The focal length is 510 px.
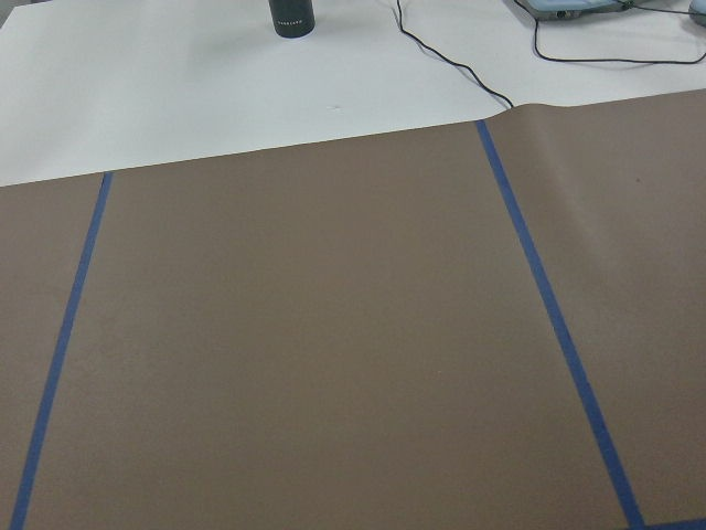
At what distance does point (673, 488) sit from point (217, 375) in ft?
1.056

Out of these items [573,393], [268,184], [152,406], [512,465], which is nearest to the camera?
[512,465]

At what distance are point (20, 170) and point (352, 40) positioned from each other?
1.787 ft

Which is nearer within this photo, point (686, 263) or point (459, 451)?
point (459, 451)

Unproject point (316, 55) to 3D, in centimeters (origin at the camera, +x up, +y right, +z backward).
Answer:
(34.5, -6.1, -83.4)

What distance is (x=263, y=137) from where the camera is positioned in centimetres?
72.6

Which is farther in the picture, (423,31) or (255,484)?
(423,31)

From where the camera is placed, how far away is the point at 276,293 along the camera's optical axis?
1.443ft

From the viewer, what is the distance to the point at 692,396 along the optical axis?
1.160ft

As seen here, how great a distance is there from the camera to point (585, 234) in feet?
1.453

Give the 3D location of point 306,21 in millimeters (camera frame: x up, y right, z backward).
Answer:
(414, -80, -863)

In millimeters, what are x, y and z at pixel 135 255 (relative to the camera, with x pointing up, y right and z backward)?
(11, -204, -480)

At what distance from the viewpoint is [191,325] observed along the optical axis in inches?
16.89

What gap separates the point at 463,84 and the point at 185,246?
1.597 ft

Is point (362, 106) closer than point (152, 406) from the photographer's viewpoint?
No

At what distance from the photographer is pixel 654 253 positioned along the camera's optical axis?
0.425 m

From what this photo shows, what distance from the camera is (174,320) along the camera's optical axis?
1.423 ft

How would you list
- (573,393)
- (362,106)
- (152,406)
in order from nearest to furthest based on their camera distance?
(573,393), (152,406), (362,106)

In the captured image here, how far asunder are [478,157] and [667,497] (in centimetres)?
32.6

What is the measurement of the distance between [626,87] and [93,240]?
70.3cm

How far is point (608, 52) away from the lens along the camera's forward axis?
2.495 ft

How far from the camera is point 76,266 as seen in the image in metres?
0.479
